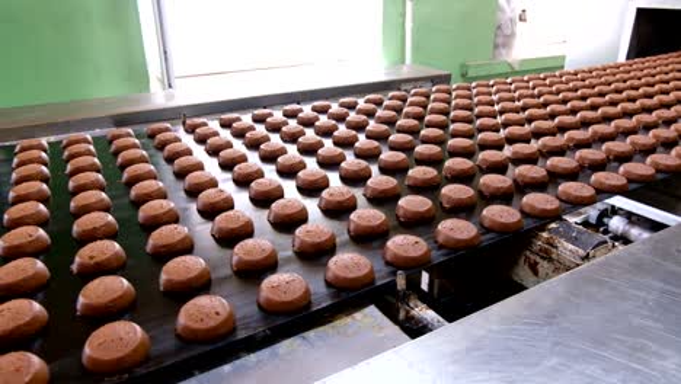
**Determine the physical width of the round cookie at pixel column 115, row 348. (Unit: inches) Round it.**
About 2 inches.

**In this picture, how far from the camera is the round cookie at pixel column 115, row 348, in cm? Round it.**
About 55 centimeters.

